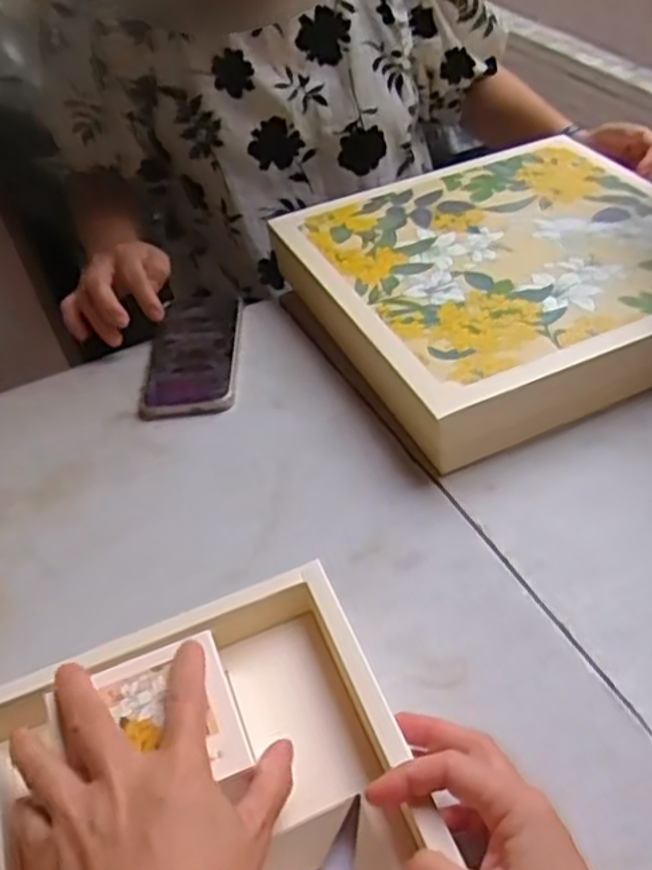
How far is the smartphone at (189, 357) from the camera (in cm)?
72.9
